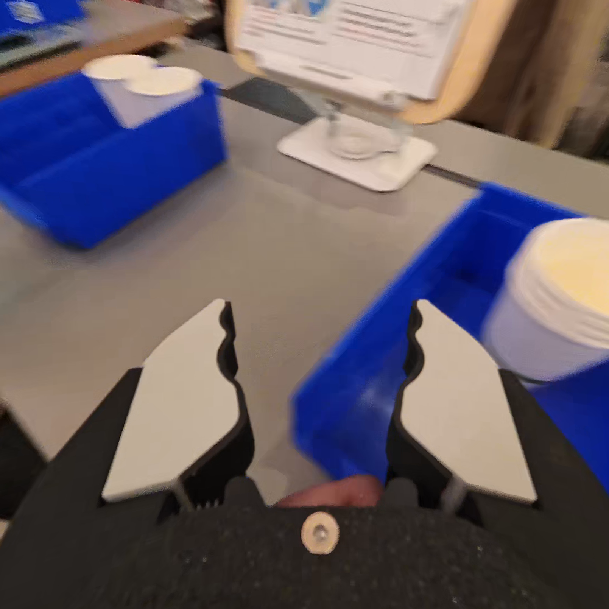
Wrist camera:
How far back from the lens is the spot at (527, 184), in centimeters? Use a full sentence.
The camera is separated from the spot at (527, 184) by 45.1 cm.
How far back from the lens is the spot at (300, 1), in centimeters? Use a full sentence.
The camera is separated from the spot at (300, 1) by 38.2 cm.
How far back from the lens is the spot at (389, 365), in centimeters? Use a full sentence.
The camera is separated from the spot at (389, 365) by 29.1 cm.
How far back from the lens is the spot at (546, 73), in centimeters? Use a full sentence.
The camera is separated from the spot at (546, 73) by 98.2 cm.
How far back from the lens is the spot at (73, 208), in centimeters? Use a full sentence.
The camera is separated from the spot at (73, 208) by 37.8 cm.
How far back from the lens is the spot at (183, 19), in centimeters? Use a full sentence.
The camera is separated from the spot at (183, 19) by 86.2 cm.
